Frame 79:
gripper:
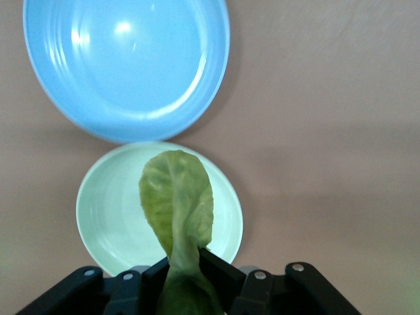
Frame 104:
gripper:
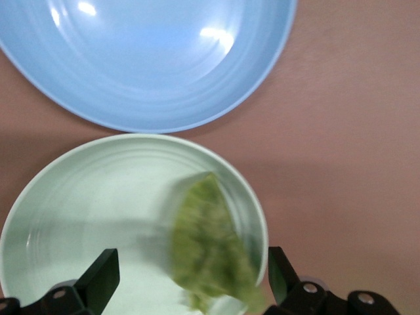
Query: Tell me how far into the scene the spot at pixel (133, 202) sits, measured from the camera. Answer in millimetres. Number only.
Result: 212
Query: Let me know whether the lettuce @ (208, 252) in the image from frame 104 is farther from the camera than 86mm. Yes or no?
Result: Yes.
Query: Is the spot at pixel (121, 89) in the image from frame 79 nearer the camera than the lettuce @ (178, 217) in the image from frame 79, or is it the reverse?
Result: lettuce @ (178, 217) in the image from frame 79
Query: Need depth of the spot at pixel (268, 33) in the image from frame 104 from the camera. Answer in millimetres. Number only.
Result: 187
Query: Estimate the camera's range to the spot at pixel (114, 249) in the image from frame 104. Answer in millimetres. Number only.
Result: 145
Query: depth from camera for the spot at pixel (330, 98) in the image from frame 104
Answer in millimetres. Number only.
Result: 222
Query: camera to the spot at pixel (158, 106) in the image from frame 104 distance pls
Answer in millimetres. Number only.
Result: 189
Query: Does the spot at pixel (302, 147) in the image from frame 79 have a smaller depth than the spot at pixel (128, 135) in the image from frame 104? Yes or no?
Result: No.
